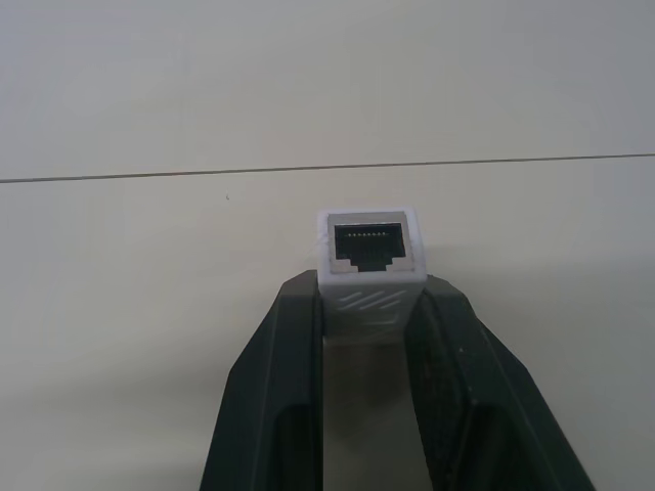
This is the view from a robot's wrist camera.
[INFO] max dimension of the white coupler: 3 centimeters
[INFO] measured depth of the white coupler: 8 centimeters
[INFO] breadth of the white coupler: 2 centimeters
